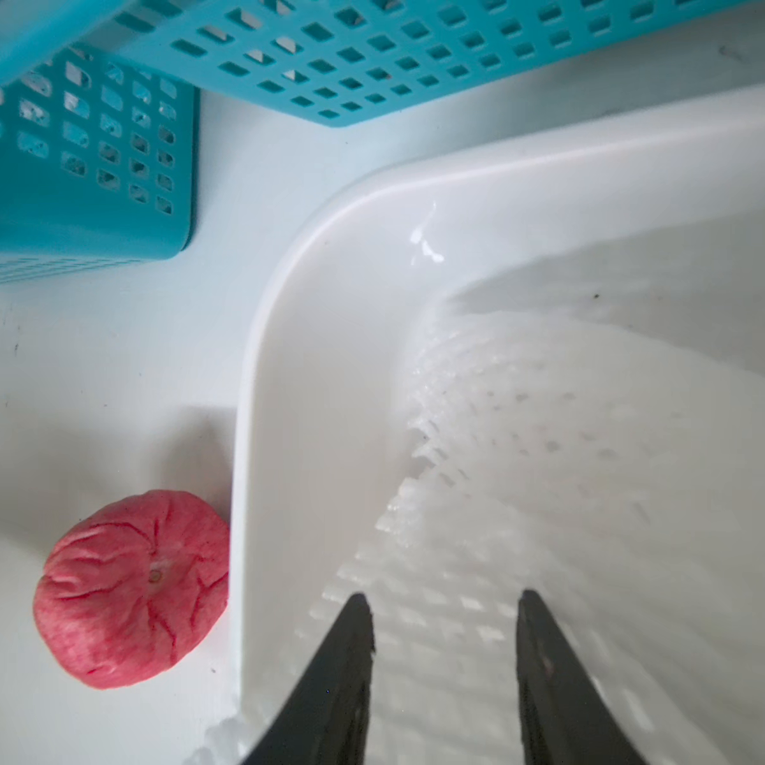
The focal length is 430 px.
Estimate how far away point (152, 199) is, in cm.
19.4
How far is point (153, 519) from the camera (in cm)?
18.3
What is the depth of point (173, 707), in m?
0.216
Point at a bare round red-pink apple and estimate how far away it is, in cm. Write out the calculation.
Pixel: (134, 585)
Opposite edges: (93, 514), (182, 657)
Apparent span = √((182 - 93)² + (657 - 514)²) = 168 px
Physical span ≈ 6.8 cm
Distance from the camera = focal length · physical span / apparent span = 430 · 6.8 / 168 = 17.4 cm
